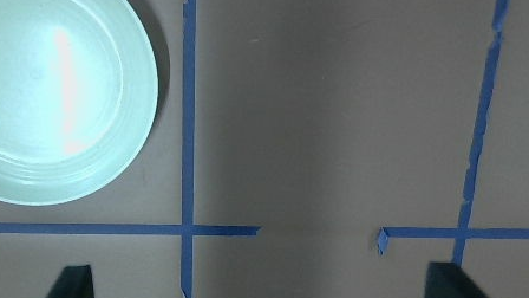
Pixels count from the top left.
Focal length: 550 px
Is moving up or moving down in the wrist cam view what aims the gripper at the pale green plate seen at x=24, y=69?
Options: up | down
up
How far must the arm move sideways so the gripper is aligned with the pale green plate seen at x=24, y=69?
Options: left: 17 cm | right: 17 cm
left: 17 cm
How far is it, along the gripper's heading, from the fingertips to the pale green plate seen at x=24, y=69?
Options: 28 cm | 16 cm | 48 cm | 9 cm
28 cm
